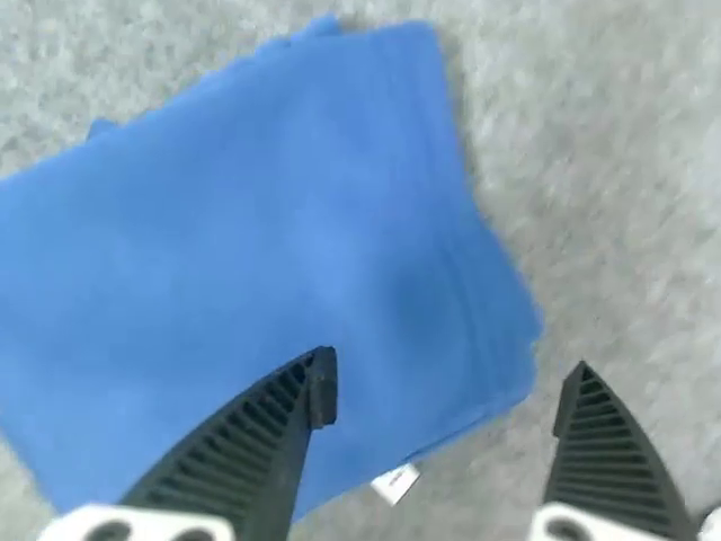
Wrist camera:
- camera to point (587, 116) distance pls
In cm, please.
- The camera is 19.9 centimeters from point (587, 116).
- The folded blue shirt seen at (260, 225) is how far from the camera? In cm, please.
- About 17.2 centimeters.
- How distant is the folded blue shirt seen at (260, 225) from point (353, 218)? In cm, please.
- Just about 3.3 centimeters.
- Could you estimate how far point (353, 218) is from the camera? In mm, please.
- It's 181 millimeters away.
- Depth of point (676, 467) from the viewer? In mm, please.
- Looks like 233 millimeters.
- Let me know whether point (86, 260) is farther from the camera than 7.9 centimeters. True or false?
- true
